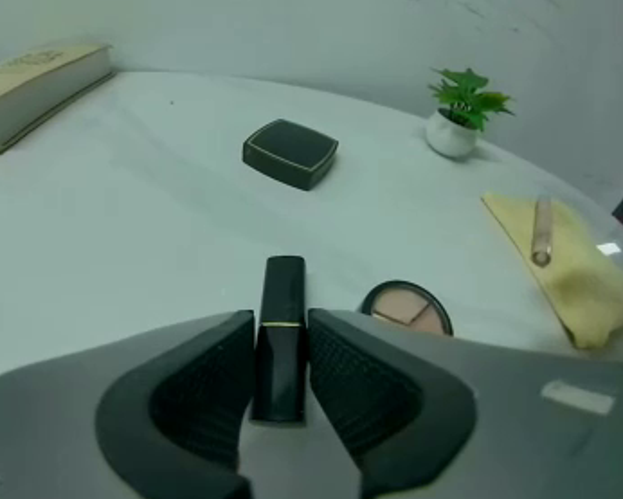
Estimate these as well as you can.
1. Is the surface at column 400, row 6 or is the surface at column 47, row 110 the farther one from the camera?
The surface at column 400, row 6
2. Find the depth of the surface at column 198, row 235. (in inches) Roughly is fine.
6 in
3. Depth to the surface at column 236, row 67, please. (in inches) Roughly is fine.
13 in
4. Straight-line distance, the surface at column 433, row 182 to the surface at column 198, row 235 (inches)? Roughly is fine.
9 in
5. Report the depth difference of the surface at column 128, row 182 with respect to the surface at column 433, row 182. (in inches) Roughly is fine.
-3 in
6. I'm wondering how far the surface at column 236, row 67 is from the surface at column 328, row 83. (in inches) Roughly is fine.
6 in
